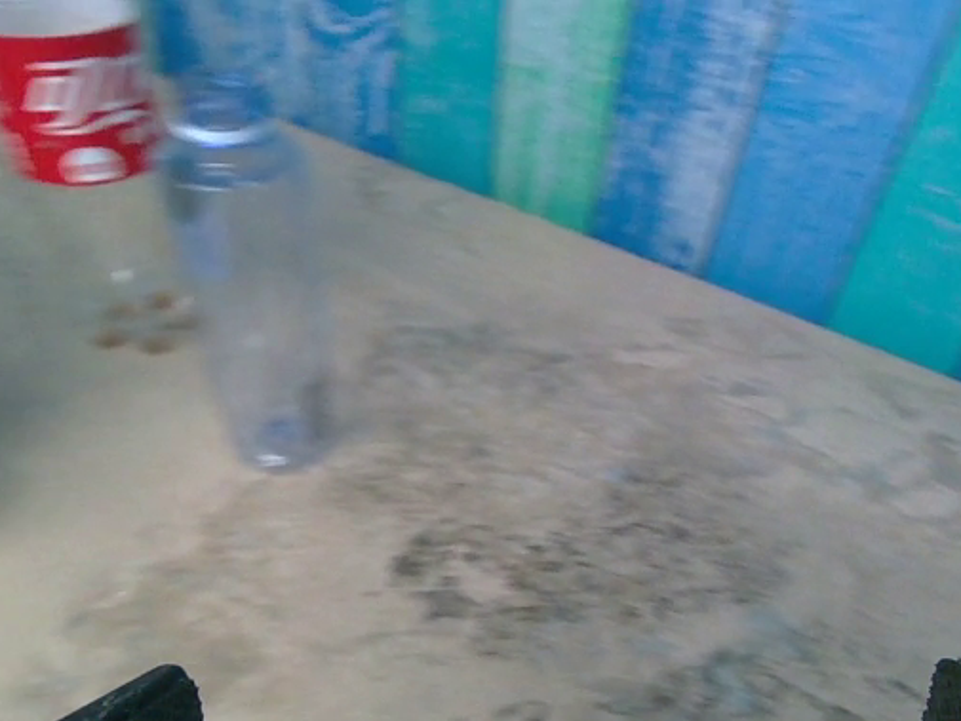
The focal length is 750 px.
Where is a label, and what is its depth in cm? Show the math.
Location: (71, 109)
Edges: (56, 37), (58, 184)
Size in the image = √((58 − 56)² + (184 − 37)²) = 147 px
Actual size ≈ 6.2 cm
Depth = focal length × actual size ÷ size in the image = 750 × 6.2 ÷ 147 = 31.6 cm
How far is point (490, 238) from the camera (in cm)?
55.3
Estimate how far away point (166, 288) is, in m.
0.47
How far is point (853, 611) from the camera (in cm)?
35.2
